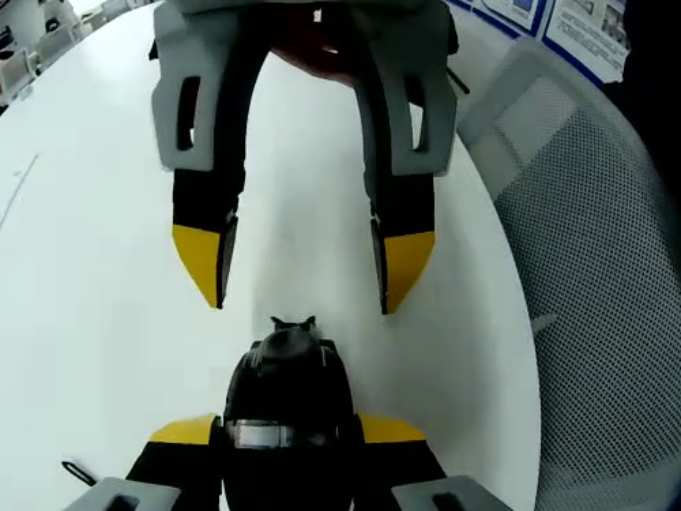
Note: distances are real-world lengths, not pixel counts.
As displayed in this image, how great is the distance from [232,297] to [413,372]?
0.120 meters

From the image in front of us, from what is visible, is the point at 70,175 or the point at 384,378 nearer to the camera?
the point at 384,378

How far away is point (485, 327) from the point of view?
0.179m

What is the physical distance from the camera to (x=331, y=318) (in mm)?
170

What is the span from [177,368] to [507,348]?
218mm

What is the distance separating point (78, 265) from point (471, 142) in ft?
1.392

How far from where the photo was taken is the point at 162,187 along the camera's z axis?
0.206 meters

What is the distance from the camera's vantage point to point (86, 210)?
0.189m

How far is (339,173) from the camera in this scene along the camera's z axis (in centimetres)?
22.8

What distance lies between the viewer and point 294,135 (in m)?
0.247

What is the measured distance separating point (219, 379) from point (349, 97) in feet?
0.982

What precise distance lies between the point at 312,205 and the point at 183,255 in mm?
119

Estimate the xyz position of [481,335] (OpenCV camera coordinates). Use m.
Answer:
(0.098, 0.052, 0.176)

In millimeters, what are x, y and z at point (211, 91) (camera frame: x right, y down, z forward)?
(-38, -53, 74)

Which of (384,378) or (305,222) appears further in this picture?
(305,222)

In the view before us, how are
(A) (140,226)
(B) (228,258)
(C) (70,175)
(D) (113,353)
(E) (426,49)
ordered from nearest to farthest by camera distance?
1. (E) (426,49)
2. (B) (228,258)
3. (D) (113,353)
4. (A) (140,226)
5. (C) (70,175)

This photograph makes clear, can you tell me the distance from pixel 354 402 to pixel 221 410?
0.250ft

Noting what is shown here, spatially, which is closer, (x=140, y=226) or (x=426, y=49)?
(x=426, y=49)

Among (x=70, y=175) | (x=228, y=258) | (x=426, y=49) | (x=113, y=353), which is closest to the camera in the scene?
(x=426, y=49)

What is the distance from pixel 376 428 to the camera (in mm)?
85

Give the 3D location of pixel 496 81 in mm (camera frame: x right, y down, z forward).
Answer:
(182, -196, 248)

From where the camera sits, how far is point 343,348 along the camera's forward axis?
0.534ft

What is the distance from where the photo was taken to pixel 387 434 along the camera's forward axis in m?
0.082
